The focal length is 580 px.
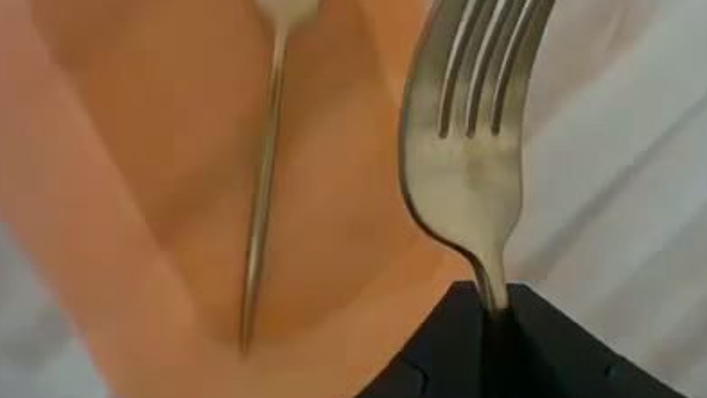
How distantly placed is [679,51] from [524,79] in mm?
183

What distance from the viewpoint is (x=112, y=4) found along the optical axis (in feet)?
0.694

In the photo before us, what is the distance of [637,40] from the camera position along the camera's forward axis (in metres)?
0.235

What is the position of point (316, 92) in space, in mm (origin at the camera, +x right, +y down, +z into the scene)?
(-13, -41, 228)

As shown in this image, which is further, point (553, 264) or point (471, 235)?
point (553, 264)

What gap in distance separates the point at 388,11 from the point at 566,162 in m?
0.101

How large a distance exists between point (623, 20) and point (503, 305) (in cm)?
19.0

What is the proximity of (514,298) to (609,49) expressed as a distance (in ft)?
0.595

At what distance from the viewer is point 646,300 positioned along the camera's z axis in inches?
10.87

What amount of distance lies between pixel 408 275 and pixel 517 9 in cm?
17.2

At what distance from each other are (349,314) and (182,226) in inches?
3.09

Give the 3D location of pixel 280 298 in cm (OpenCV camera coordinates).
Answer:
(-3.0, 4.2, 25.2)

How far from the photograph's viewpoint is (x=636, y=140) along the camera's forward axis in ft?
0.816

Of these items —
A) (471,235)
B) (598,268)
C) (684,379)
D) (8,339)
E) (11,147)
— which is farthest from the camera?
(684,379)

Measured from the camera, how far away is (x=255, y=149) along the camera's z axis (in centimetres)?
23.2

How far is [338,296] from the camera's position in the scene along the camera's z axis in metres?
0.255

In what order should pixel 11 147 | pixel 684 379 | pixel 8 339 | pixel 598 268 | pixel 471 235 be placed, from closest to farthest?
1. pixel 471 235
2. pixel 11 147
3. pixel 8 339
4. pixel 598 268
5. pixel 684 379

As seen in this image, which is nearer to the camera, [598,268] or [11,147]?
[11,147]

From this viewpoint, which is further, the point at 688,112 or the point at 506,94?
the point at 688,112

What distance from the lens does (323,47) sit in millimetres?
223

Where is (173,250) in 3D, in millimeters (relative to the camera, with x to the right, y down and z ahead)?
(-70, 20, 241)

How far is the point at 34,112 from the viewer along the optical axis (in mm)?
220

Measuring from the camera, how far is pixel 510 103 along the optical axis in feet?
0.327
